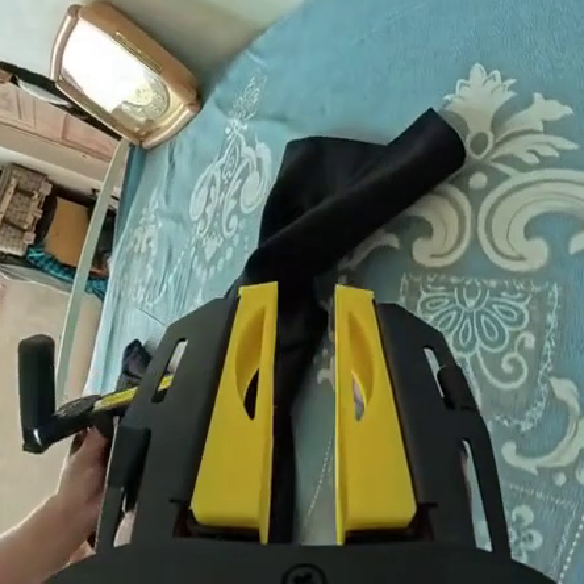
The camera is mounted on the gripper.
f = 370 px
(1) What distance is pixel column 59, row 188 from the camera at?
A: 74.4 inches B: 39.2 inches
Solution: A
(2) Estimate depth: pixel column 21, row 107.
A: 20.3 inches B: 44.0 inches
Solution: B
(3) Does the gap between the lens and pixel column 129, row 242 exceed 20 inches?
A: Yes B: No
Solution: A
